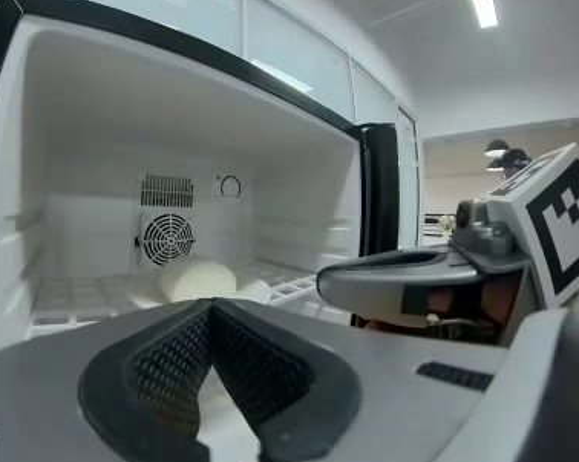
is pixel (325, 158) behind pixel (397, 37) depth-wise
no
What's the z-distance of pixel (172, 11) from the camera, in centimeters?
61.9 cm
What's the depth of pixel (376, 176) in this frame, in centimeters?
32.0 cm
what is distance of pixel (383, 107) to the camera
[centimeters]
222.1 cm
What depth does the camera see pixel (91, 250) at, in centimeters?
22.5 cm
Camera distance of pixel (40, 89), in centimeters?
7.4 cm
